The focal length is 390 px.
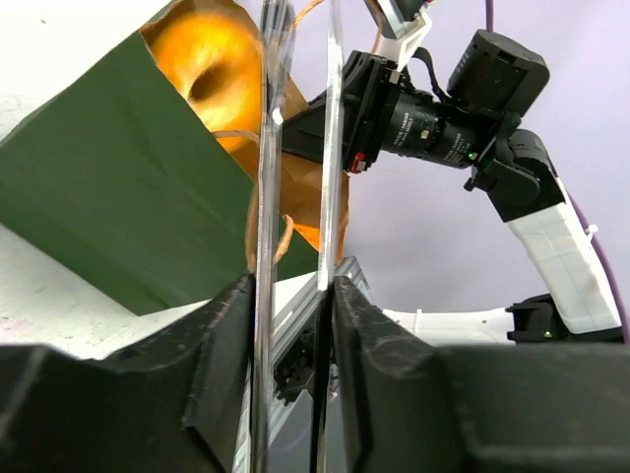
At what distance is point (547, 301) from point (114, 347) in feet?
1.72

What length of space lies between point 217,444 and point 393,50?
12.52 inches

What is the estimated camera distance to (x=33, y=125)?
0.880 feet

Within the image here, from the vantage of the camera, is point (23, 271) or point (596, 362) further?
point (23, 271)

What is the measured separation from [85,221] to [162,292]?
4.10 inches

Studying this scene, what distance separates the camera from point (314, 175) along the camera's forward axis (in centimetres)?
37.2

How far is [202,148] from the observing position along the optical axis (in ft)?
0.81

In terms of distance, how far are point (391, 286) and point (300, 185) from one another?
1.945ft

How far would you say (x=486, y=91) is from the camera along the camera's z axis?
1.058 feet

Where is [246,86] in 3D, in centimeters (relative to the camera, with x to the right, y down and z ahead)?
(-4.7, -11.9, 29.7)

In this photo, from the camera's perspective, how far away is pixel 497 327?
0.51 meters

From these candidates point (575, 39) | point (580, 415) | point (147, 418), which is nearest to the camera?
point (580, 415)

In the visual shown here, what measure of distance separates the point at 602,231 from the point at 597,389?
0.82 metres

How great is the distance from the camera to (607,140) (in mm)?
622

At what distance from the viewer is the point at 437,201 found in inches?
30.89

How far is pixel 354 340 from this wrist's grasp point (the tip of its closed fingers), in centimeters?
6.6

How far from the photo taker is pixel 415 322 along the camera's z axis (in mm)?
567

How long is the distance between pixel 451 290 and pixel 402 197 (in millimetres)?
237

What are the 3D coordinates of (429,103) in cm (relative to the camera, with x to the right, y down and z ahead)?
(10.7, -11.9, 33.6)

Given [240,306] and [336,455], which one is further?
[336,455]

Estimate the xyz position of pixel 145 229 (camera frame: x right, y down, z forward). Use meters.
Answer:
(-0.136, -0.009, 0.323)

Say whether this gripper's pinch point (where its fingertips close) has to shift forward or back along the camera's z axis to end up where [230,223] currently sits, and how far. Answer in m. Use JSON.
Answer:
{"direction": "forward", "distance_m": 0.131}

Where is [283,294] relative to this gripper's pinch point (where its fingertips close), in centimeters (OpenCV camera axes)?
(-3.6, 7.7, 52.8)

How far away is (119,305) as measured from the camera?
1.422ft

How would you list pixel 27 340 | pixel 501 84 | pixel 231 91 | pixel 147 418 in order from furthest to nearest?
pixel 27 340, pixel 501 84, pixel 231 91, pixel 147 418

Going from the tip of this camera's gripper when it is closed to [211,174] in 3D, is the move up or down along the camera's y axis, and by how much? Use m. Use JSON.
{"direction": "up", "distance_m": 0.061}

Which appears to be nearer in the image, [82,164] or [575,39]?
[82,164]
